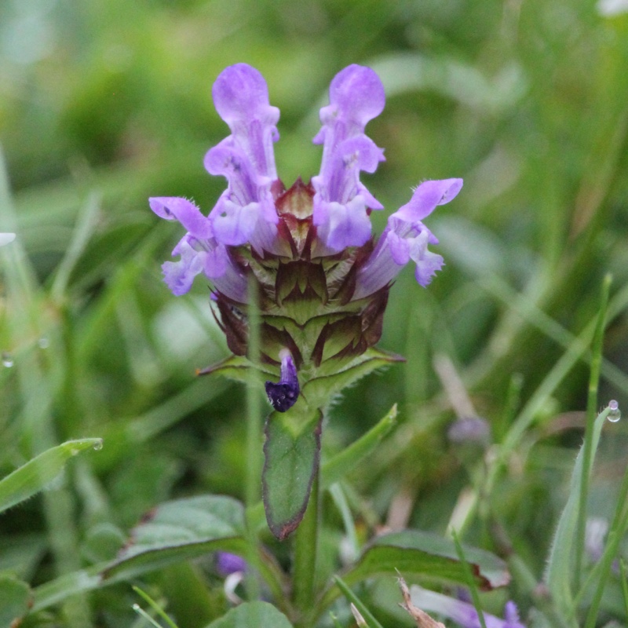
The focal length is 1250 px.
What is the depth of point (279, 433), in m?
0.11
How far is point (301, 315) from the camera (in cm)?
10.9
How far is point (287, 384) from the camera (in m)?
0.10
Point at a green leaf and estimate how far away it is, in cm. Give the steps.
Pixel: (570, 531)
Opposite edges: (557, 607), (606, 408)
Size in pixels = sqrt((606 - 557)^2 + (607 - 408)^2) = 205 px
Real size: about 1.8 cm
Distance = focal length * real size / size in pixels = 1250 * 1.8 / 205 = 11.0 cm
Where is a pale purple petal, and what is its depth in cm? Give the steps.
Pixel: (407, 240)
Opposite edges: (358, 298), (450, 179)
Size in pixels = sqrt((450 - 358)^2 + (298 - 179)^2) = 150 px
Real size: about 1.3 cm
Distance = focal length * real size / size in pixels = 1250 * 1.3 / 150 = 10.8 cm
